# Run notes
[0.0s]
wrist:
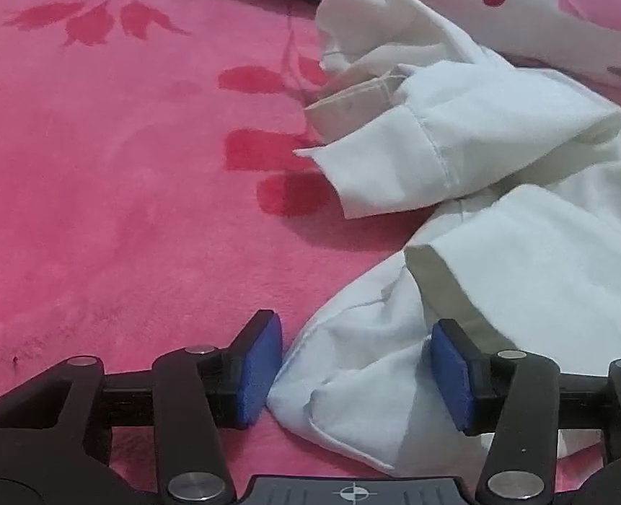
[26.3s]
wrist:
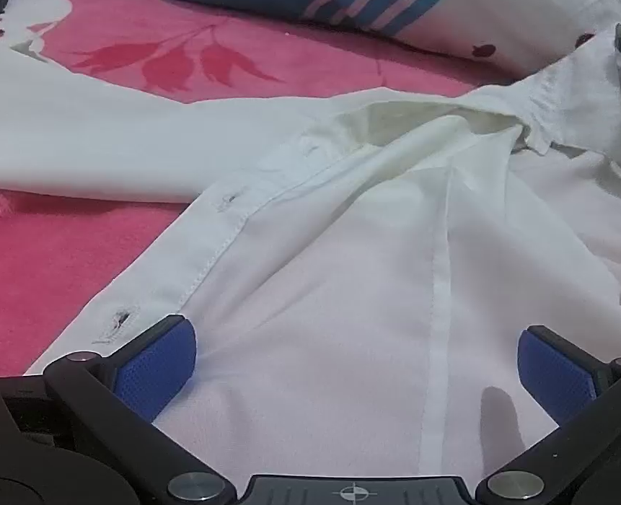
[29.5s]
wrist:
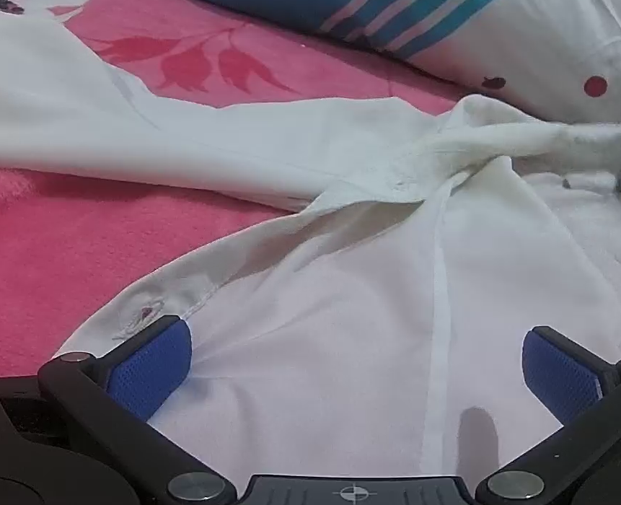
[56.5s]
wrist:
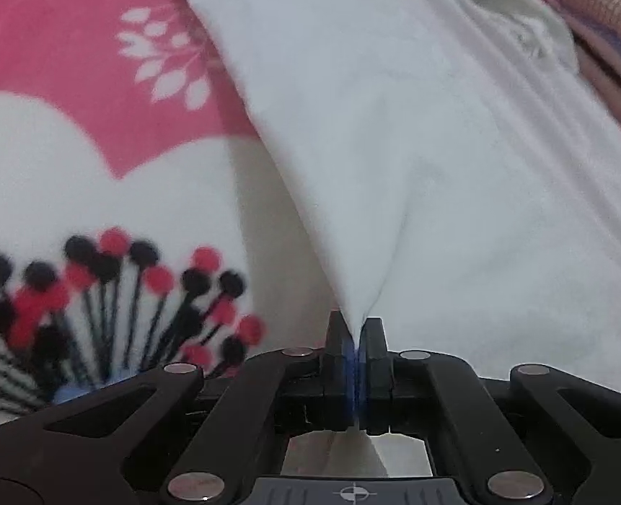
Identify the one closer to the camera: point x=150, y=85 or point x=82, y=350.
point x=82, y=350
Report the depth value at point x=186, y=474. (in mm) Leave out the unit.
66
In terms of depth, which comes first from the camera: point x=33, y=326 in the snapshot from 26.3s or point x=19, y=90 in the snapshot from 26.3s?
point x=33, y=326 in the snapshot from 26.3s
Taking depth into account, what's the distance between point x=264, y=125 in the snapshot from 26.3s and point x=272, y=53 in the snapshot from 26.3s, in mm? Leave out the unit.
166
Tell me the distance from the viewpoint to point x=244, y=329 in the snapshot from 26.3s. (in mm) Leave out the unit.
151
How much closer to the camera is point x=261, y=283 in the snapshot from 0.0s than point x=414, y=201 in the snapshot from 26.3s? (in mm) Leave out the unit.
30
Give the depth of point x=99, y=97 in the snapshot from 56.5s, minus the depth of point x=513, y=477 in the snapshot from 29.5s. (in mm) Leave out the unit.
127
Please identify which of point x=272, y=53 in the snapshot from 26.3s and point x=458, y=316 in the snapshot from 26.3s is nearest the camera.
point x=458, y=316 in the snapshot from 26.3s
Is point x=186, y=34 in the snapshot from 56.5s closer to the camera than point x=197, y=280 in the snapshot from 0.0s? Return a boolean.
false
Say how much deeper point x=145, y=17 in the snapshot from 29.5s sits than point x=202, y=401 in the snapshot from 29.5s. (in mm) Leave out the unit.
245
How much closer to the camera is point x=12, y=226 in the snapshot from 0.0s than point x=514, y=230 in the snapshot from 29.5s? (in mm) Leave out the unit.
85
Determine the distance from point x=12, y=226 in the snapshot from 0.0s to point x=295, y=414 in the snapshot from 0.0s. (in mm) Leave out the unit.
110
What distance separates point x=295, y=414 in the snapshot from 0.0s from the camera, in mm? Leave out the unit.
128
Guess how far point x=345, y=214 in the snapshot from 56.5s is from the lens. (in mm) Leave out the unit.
190
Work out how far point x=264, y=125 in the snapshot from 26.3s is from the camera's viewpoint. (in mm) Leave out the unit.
238
